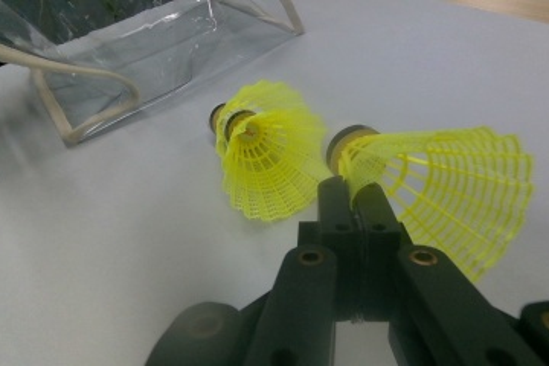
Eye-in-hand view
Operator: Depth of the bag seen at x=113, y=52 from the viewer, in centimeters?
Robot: 38.7 centimeters
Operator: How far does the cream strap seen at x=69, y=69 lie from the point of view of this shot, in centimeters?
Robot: 22.9 centimeters
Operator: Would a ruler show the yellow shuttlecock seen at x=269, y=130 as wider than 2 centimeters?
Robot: Yes
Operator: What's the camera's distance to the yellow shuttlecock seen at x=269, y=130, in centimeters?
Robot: 21.1 centimeters
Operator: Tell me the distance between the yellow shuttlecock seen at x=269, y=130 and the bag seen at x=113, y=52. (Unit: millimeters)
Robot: 298 millimeters
